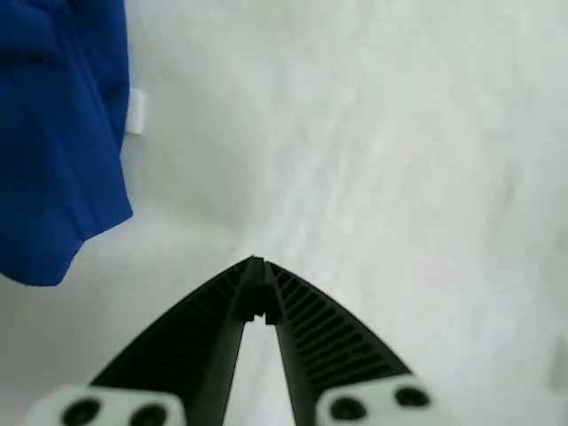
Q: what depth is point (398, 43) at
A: 12.0 centimetres
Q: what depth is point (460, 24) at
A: 11.8 centimetres
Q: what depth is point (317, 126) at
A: 12.8 centimetres
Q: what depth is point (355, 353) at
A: 8.9 centimetres
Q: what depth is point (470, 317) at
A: 14.6 centimetres
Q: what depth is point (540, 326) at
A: 14.7 centimetres
